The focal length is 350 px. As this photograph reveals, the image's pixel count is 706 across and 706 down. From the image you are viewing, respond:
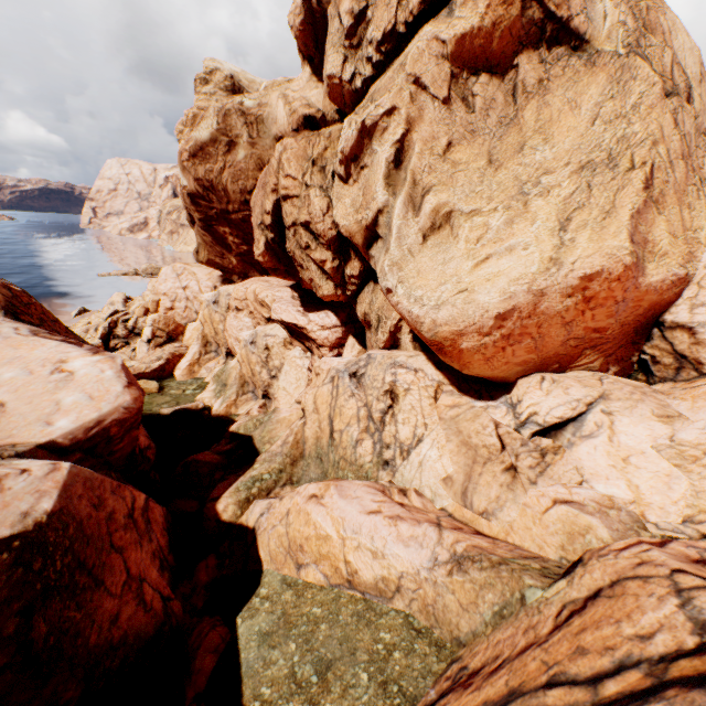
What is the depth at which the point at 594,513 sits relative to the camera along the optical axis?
10.4 m

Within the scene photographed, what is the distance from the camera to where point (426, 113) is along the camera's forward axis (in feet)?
48.5

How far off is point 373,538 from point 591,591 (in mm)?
6151

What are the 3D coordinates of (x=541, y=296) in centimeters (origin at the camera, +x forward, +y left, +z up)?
(1230, -655, 198)

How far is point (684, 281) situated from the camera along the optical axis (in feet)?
45.0

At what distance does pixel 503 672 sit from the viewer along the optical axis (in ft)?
19.2

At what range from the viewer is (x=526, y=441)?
1323cm

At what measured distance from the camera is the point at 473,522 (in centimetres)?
1191

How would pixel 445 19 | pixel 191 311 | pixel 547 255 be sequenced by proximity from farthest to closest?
pixel 191 311 → pixel 445 19 → pixel 547 255

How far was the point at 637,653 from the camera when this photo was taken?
14.4 feet

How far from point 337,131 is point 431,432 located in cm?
1654

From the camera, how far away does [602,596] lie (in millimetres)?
5902

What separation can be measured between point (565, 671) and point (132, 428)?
14.5m

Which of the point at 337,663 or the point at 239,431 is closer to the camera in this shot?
the point at 337,663

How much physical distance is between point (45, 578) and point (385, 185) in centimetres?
1589

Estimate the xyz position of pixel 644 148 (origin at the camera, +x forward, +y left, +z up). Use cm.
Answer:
(1329, -1098, 770)

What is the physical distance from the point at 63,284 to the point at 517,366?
3296 inches

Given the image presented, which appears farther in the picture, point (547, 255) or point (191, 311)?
point (191, 311)

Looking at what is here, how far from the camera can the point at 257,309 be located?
98.8 ft

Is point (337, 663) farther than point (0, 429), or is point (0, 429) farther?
point (0, 429)

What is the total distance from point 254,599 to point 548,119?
70.5ft

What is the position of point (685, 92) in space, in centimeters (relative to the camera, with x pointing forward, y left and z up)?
(1677, -1580, 1239)

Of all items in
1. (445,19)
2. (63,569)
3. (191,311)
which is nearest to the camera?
(63,569)
